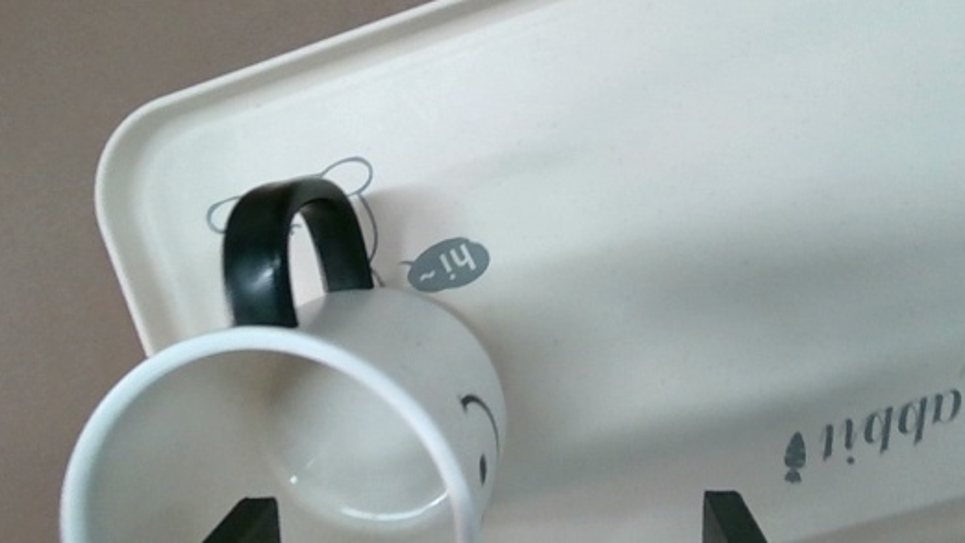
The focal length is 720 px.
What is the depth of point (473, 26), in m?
0.231
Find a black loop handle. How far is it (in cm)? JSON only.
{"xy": [258, 278], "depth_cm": 16.8}
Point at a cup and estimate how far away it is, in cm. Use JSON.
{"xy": [352, 406], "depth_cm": 24.3}
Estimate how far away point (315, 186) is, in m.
0.194
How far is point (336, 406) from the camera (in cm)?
24.4
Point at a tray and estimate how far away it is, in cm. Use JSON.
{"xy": [751, 171], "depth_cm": 23.0}
